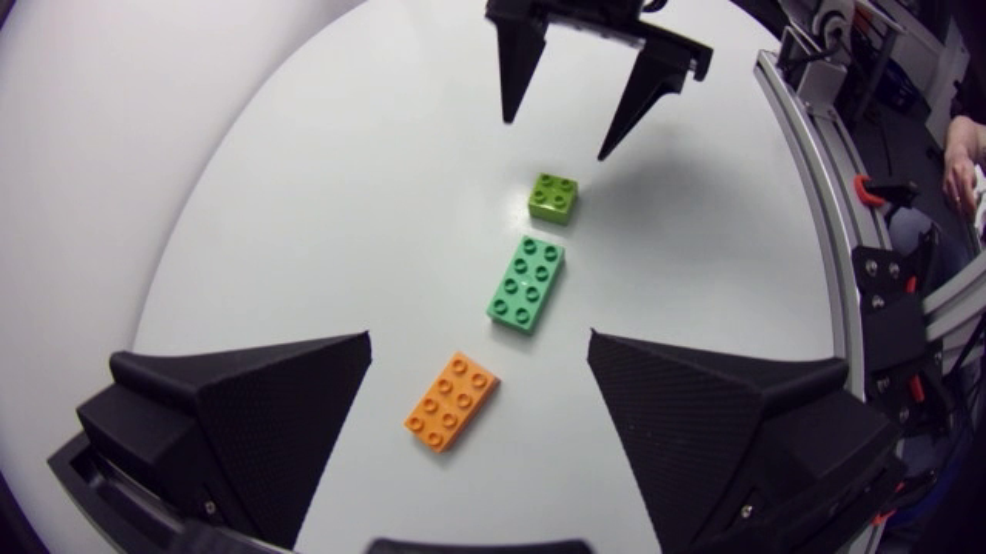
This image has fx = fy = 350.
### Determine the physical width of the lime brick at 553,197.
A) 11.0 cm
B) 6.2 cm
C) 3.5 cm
C

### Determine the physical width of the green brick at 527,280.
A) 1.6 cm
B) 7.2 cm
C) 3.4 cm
C

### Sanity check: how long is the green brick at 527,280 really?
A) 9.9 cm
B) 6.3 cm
B

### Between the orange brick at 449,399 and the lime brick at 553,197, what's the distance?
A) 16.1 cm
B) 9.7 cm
A

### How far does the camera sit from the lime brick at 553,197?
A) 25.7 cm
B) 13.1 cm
A

